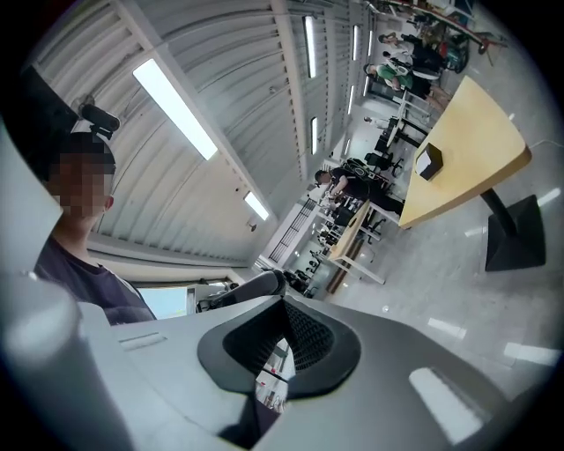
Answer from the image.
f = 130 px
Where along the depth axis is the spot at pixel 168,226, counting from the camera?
Somewhere near 1.629 metres.
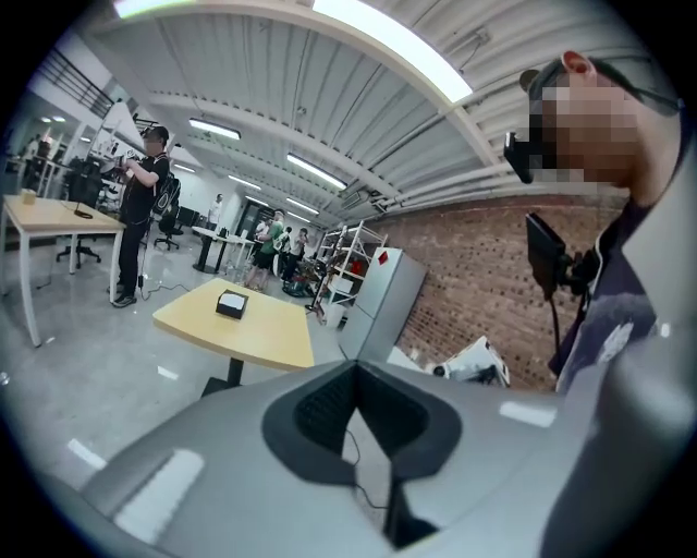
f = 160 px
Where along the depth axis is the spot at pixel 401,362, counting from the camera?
Somewhere near 1.882 metres.
